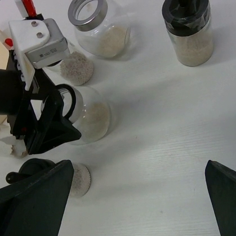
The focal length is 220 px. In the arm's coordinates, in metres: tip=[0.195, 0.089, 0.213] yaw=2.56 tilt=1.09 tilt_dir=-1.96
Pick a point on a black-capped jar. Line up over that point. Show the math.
Black-capped jar: at (188, 31)
Spot straight below the gripper: (188, 174)
Offset right in the image ~ 0.024 m
Offset up in the image ~ 0.184 m
Image right, in the arm's axes = (cos(yaw), sin(yaw)) = (cos(2.56), sin(2.56)) = (-0.836, 0.549)
Image up, in the arm's axes = (-sin(yaw), cos(yaw)) = (-0.549, -0.836)
Move = offset right * image right + offset up * image up = 0.024 * (-0.836, 0.549) + 0.184 * (-0.549, -0.836) = (-0.121, -0.141) m
Target = tip + move = (0.195, 0.089) + (-0.121, -0.141) = (0.074, -0.052) m
Distance to move = sqrt((-0.121)**2 + (-0.141)**2) = 0.186 m
Lined up before moving (within 0.02 m)? 0.186 >= 0.02, so no
